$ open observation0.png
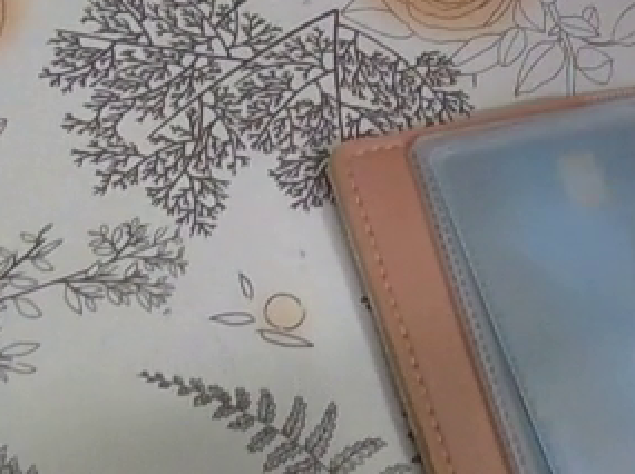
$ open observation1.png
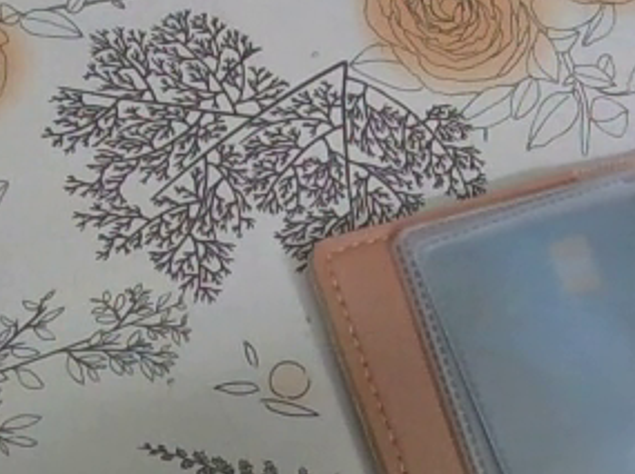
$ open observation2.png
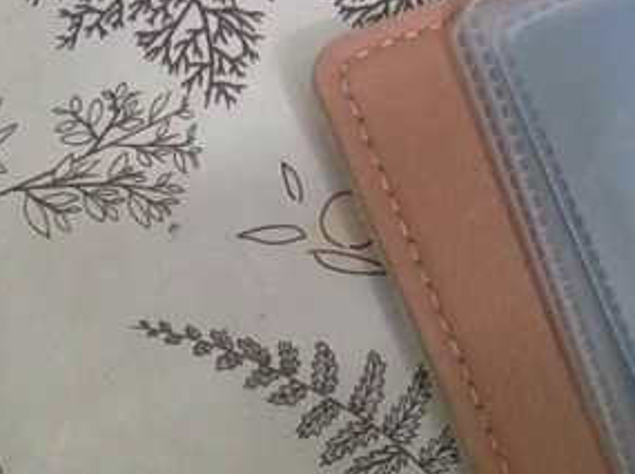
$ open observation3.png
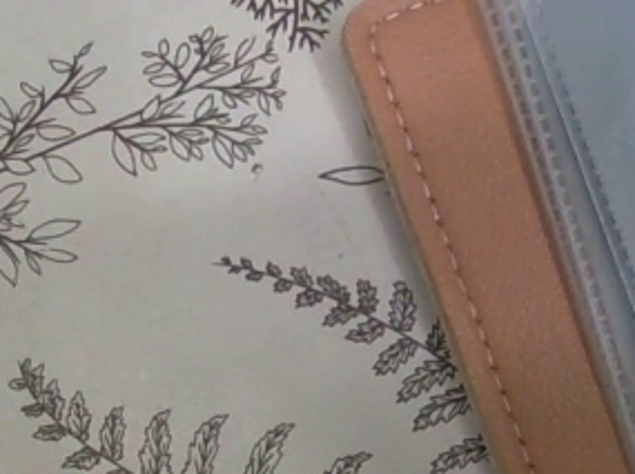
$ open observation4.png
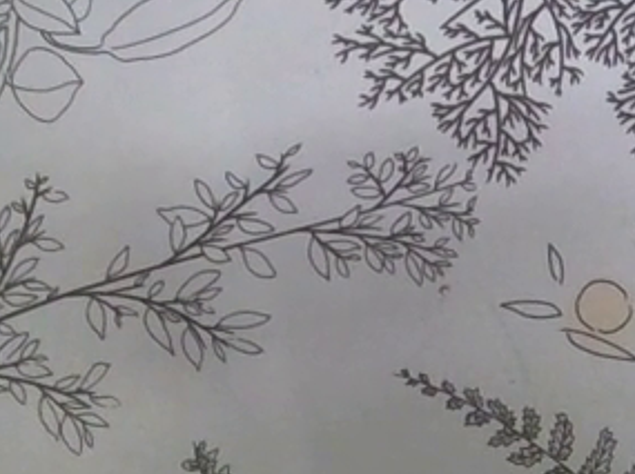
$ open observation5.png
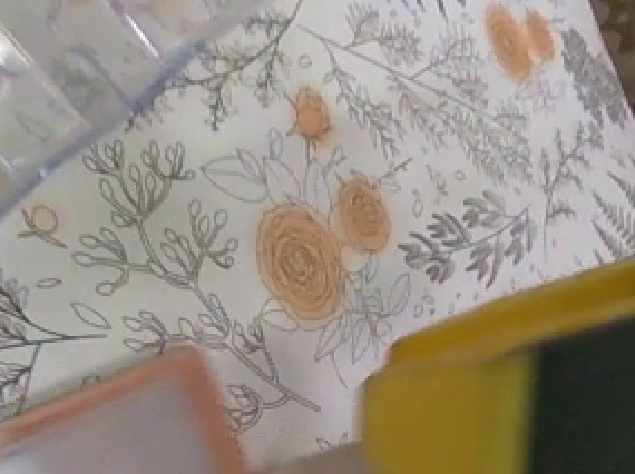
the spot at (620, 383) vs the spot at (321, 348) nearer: the spot at (620, 383)
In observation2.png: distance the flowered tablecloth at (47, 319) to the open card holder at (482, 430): 5.4 cm
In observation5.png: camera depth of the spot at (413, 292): 31.5 cm
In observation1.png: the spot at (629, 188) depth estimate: 17.4 cm
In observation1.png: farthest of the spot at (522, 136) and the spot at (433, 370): the spot at (522, 136)
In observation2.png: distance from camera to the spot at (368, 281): 10.4 cm
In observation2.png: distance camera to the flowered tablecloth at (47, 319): 10.4 cm
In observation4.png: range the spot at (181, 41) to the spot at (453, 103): 3.7 cm
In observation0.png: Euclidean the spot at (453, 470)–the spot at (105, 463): 6.1 cm
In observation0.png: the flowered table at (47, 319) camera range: 15.3 cm
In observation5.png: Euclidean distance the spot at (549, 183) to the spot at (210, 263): 23.1 cm
